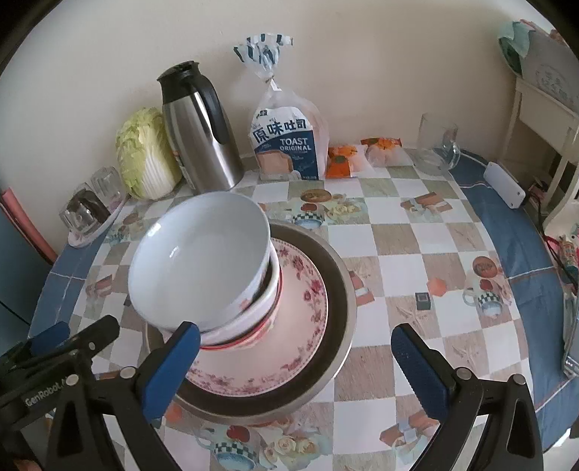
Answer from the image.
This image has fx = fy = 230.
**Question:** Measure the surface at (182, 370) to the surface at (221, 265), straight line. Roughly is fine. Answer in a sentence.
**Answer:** My estimate is 93 millimetres.

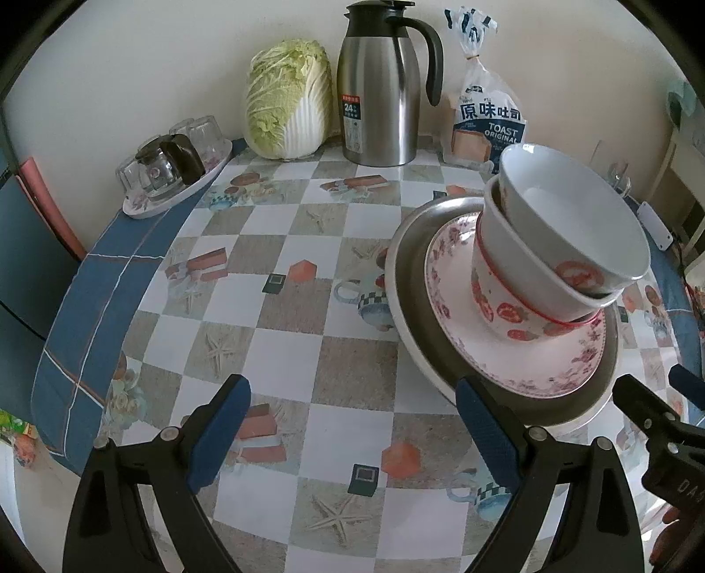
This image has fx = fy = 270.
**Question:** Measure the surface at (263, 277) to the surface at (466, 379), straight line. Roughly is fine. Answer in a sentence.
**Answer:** My estimate is 232 millimetres.

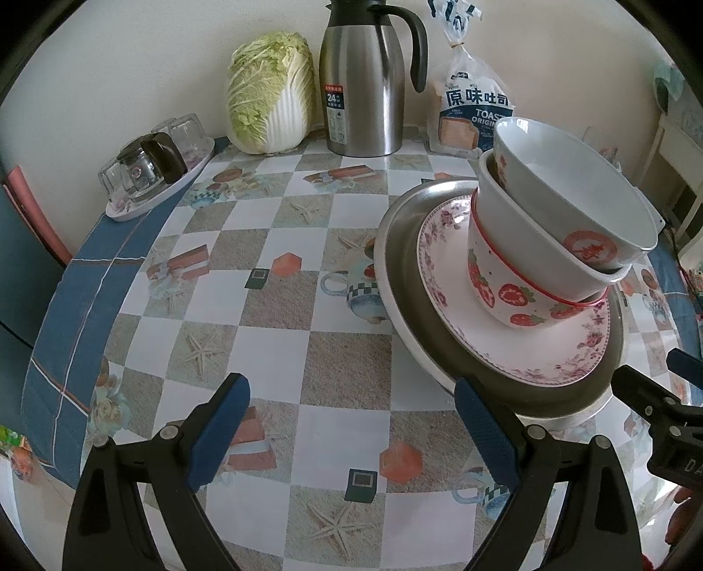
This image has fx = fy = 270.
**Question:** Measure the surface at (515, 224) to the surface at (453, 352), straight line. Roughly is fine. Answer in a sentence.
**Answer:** My estimate is 75 millimetres.

